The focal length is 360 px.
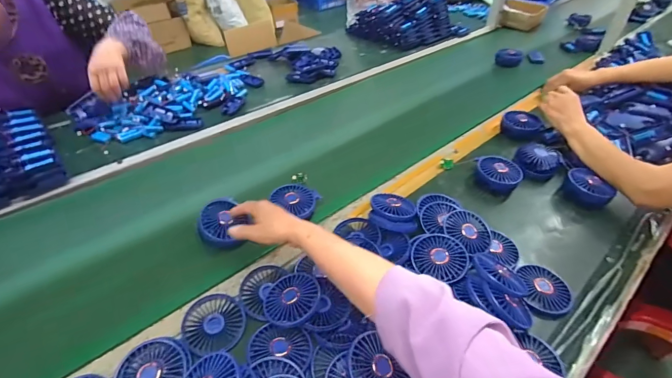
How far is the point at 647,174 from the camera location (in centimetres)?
68.4

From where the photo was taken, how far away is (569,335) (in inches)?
21.52

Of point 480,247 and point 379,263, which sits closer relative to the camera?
point 379,263

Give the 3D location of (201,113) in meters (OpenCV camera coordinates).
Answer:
(-0.361, -0.204, 0.929)

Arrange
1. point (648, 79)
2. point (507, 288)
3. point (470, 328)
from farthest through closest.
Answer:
point (648, 79) > point (507, 288) > point (470, 328)

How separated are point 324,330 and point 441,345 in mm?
213

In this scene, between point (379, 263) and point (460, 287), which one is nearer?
point (379, 263)

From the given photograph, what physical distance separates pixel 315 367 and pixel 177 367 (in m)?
0.18

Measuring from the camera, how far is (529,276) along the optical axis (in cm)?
59.5

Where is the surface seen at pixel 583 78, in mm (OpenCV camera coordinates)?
(648, -291, 953)

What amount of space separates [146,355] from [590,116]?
1.07 meters

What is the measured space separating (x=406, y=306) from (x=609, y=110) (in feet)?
2.81

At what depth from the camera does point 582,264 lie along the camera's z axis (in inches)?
25.19

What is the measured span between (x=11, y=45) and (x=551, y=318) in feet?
4.09

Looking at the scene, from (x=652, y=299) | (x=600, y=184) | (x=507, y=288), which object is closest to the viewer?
(x=507, y=288)

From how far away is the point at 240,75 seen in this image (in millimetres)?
1100

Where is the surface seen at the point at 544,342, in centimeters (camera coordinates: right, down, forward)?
(29.2, 21.5, 52.4)

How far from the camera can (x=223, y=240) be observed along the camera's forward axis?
0.60 meters

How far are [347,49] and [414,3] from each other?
291 mm

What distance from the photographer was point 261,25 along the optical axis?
5.226 ft

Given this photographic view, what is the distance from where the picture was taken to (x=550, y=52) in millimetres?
1339

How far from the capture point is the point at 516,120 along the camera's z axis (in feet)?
2.84

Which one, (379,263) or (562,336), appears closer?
(379,263)
